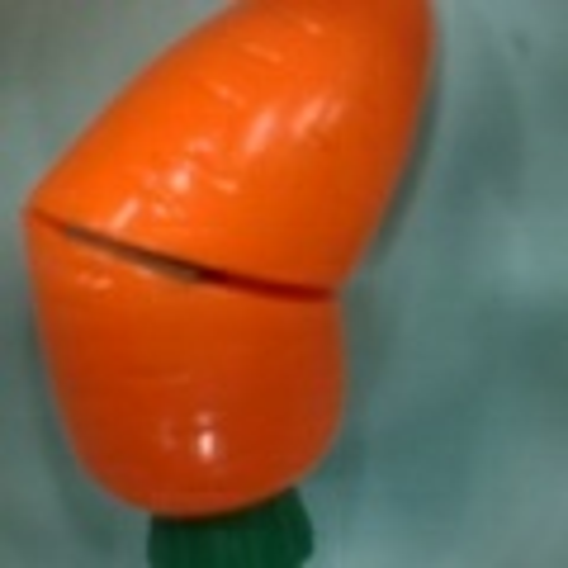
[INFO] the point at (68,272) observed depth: 7.2 cm.
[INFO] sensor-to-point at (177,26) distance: 9.2 cm.
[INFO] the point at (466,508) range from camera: 10.8 cm.
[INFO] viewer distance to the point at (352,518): 10.9 cm.
